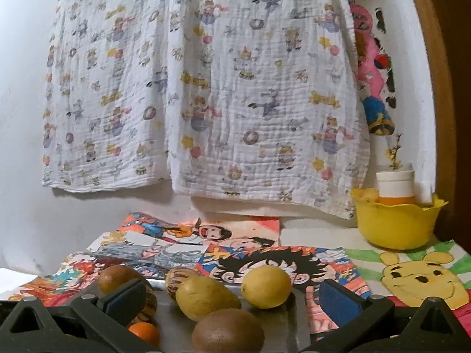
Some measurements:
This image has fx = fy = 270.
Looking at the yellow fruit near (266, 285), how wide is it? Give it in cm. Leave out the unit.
6.0

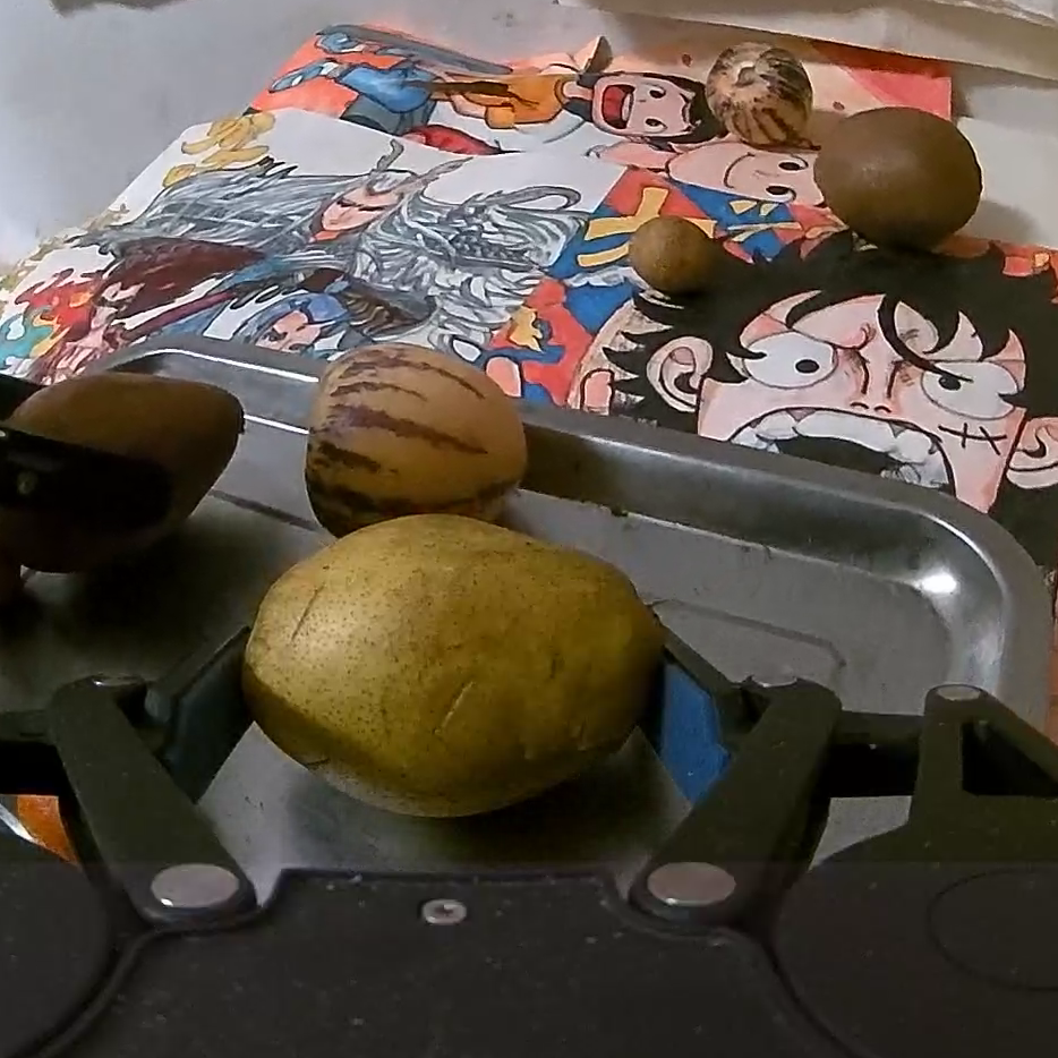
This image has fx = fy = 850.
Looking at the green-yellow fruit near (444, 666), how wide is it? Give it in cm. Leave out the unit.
5.9

